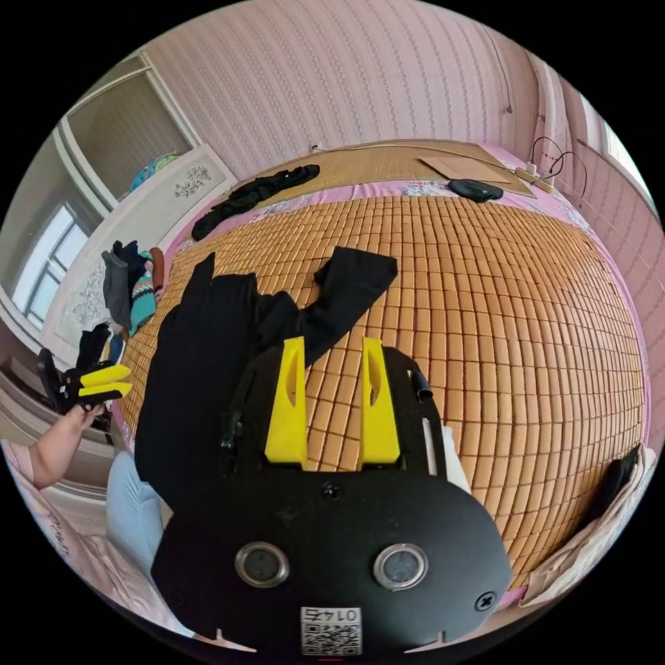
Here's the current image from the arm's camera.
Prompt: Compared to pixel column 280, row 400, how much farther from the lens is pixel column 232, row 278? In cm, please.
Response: 36.4

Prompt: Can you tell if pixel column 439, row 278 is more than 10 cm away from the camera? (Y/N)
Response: Y.

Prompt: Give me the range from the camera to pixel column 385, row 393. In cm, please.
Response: 7.8

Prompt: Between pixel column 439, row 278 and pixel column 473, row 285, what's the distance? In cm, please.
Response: 5.8

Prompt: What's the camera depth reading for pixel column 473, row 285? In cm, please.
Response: 25.8

